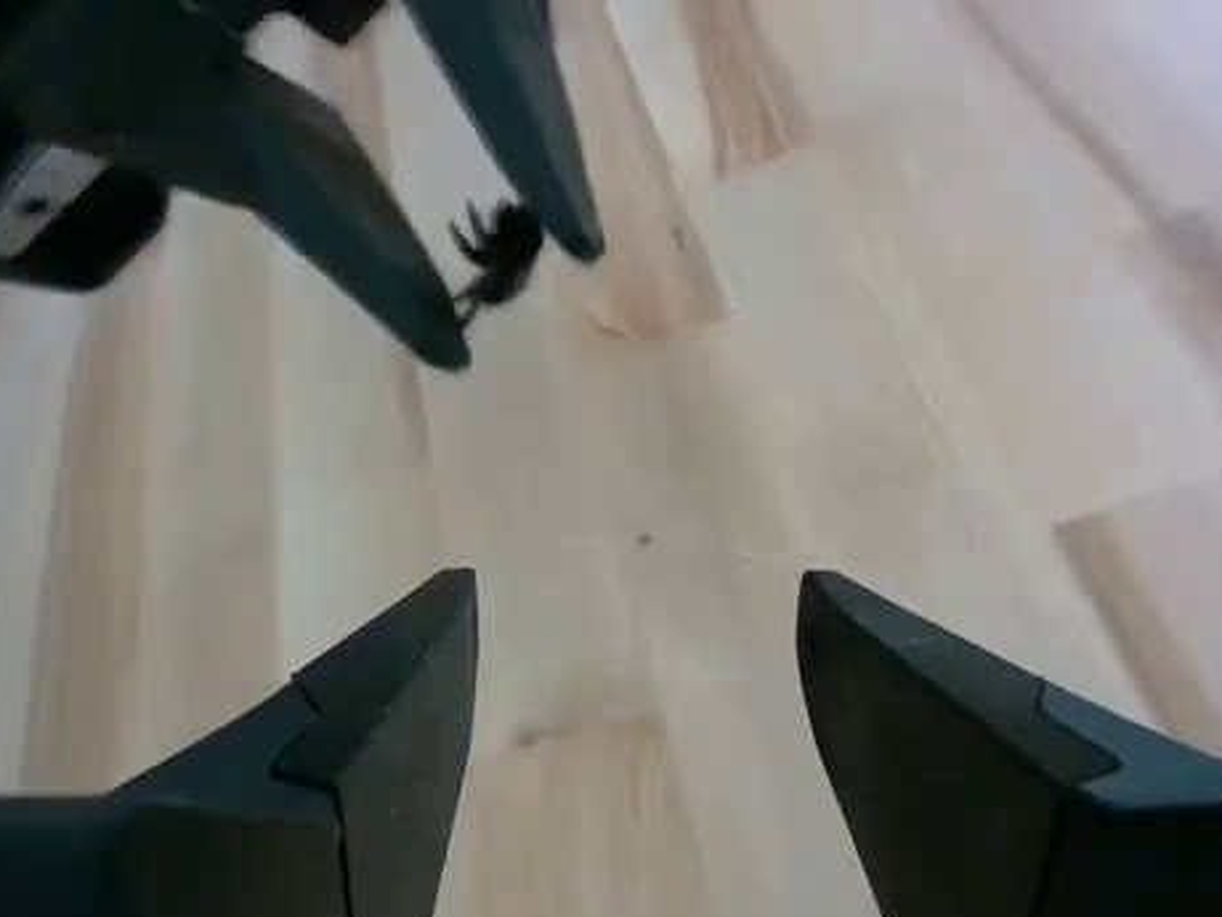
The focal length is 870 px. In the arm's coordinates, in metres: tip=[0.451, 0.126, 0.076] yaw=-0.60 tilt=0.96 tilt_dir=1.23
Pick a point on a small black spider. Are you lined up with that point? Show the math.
Small black spider: at (503, 248)
Spot straight below the gripper: (762, 767)
Offset right in the image ~ -0.019 m
Offset up in the image ~ 0.062 m
Image right, in the arm's axes = (cos(yaw), sin(yaw)) = (cos(-0.60), sin(-0.60)) = (0.825, -0.565)
Image up, in the arm's axes = (-sin(yaw), cos(yaw)) = (0.565, 0.825)
Move = offset right * image right + offset up * image up = -0.019 * (0.825, -0.565) + 0.062 * (0.565, 0.825) = (0.019, 0.062) m
New position = tip + move = (0.451, 0.126) + (0.019, 0.062) = (0.470, 0.188) m
Length of the move = sqrt(0.019**2 + 0.062**2) = 0.065 m
Lined up (within 0.02 m)? 0.065 >= 0.02, so no
